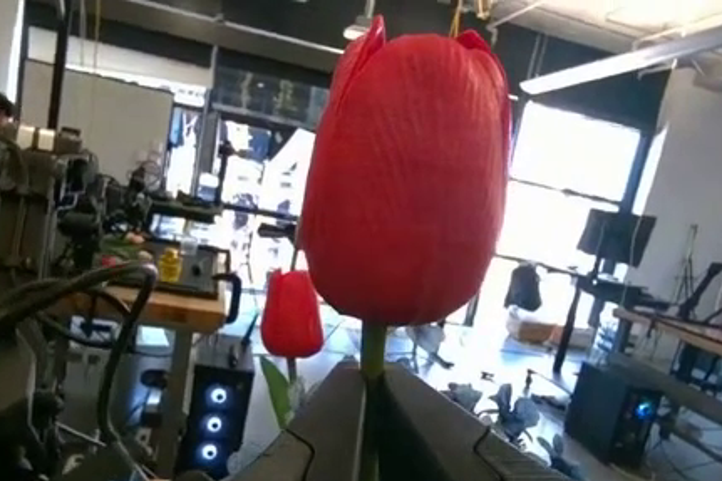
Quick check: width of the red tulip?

approximately 3.4 cm

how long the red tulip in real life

approximately 5.0 cm

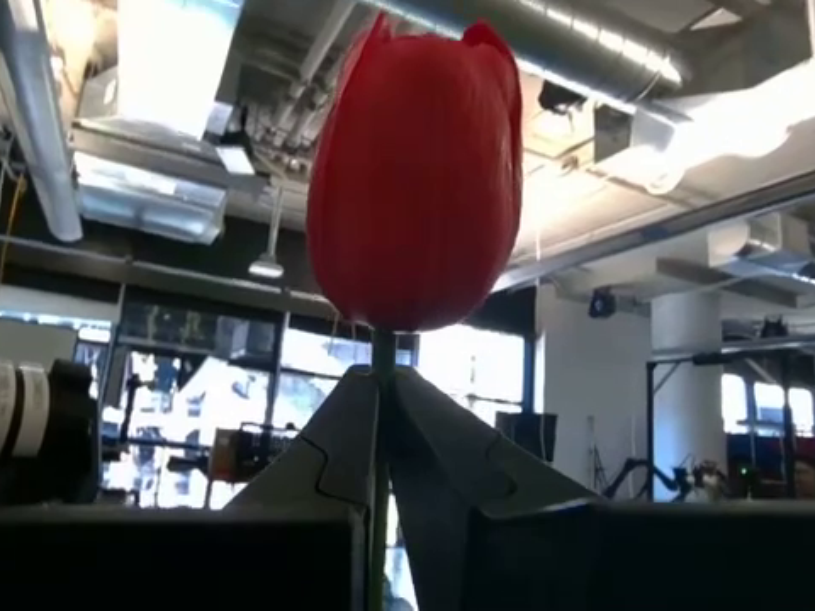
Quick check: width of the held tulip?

approximately 3.7 cm

